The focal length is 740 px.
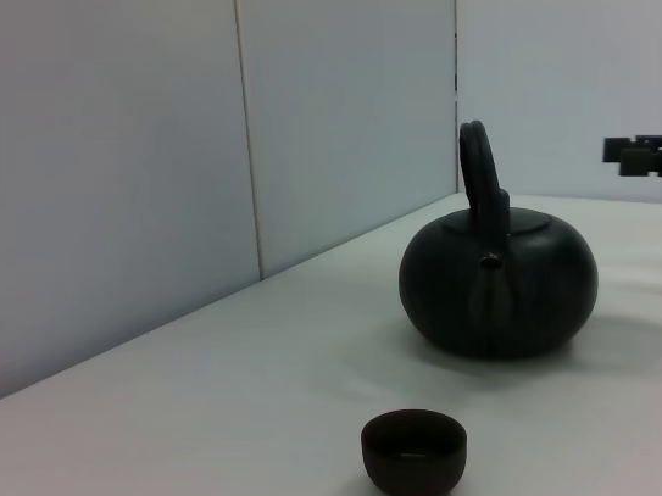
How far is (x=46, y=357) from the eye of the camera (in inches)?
21.13

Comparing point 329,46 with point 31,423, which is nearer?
point 31,423

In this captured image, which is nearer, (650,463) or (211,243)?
(650,463)

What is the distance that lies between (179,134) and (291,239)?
0.18 metres

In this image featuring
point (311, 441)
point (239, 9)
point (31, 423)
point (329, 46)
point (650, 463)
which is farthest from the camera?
point (329, 46)

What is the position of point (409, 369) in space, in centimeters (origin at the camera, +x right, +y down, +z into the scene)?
(5.2, 8.2, 49.7)

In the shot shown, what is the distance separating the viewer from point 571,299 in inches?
18.76

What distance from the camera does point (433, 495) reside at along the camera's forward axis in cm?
34.9

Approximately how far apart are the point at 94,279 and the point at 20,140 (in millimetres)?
117

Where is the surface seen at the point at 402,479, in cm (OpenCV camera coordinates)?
(3.3, 10.8, 34.7)

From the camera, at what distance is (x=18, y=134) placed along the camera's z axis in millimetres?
497

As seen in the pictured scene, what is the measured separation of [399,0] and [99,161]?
43.0 centimetres

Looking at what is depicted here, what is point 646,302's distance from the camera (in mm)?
581

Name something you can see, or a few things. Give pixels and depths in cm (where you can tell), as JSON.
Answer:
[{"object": "teapot", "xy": [499, 280], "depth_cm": 42.1}, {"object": "teacup", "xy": [415, 452]}]

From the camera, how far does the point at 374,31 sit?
2.629 feet

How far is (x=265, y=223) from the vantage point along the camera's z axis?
2.300ft

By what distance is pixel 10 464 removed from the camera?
41.7 cm
